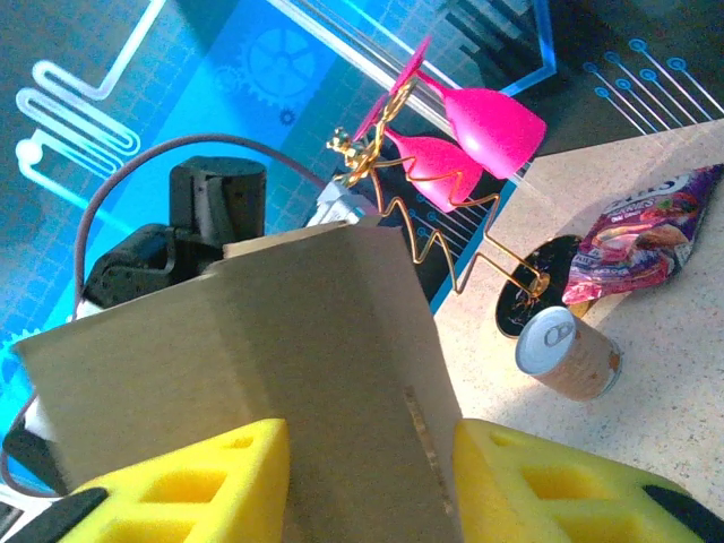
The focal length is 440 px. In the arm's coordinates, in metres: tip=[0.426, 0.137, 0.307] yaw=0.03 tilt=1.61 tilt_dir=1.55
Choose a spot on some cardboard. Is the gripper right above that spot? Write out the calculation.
Cardboard: pixel (308, 328)
Spot straight below the gripper: (370, 440)
Offset right in the picture: about 0.010 m (measured parallel to the ground, though from here the point appears left of the landing spot)
Offset up in the picture: about 0.007 m
Picture right, in the arm's axes = (cos(yaw), sin(yaw)) = (cos(0.03), sin(0.03)) = (1.000, 0.030)
Picture up, in the arm's axes = (-sin(yaw), cos(yaw)) = (-0.030, 1.000)
Move = offset right * picture right + offset up * picture up = 0.010 * (1.000, 0.030) + 0.007 * (-0.030, 1.000) = (0.010, 0.007) m
Target = tip + move = (0.426, 0.137) + (0.010, 0.007) = (0.436, 0.144) m
Length of the move = sqrt(0.010^2 + 0.007^2) = 0.012 m
Lined up (within 0.02 m)? 0.012 < 0.02, so yes
